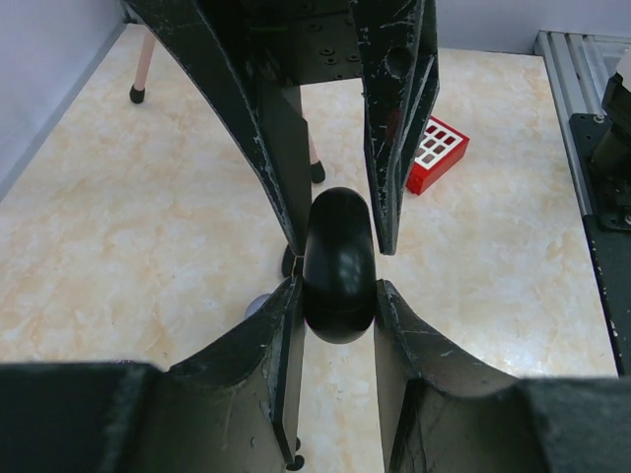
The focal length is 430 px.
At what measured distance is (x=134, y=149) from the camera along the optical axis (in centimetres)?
58.2

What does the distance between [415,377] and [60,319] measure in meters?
0.475

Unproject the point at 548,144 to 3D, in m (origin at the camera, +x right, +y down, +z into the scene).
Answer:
(0.319, -0.126, 0.564)

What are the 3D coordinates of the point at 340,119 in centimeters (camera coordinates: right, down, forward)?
(3.6, -16.6, 60.4)

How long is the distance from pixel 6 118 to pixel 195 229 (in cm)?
31.7

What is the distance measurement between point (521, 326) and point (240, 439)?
0.432 meters

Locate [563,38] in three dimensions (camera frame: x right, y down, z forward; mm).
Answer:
(422, -336, 697)

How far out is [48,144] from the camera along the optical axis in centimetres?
59.2

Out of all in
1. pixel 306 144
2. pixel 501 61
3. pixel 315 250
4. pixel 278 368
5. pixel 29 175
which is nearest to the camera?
pixel 278 368

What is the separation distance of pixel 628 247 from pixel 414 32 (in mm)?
484

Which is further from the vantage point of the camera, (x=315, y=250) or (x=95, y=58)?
(x=95, y=58)

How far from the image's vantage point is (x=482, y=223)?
1.626ft

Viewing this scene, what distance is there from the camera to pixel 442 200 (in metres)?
0.517

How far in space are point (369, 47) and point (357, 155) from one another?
447mm

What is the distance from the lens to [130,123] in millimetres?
611

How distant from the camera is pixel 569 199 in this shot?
0.511 m

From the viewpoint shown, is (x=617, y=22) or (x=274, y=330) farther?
(x=617, y=22)

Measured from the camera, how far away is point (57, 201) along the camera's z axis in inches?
21.11

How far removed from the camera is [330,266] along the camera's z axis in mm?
133

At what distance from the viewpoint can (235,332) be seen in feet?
0.317

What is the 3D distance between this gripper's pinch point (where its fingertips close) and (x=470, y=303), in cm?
33.4

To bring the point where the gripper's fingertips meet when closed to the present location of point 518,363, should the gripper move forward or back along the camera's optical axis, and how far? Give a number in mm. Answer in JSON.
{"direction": "forward", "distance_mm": 254}

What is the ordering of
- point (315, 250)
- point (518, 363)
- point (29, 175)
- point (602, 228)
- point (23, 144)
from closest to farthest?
point (315, 250)
point (518, 363)
point (602, 228)
point (29, 175)
point (23, 144)

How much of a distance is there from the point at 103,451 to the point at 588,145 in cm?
65.6

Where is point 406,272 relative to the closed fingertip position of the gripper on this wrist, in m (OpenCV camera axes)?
(0.093, 0.020, 0.314)

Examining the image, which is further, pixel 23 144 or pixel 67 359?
pixel 23 144

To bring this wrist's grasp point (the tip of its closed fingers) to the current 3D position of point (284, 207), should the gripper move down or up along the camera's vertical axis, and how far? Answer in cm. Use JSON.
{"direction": "up", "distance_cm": 3.1}
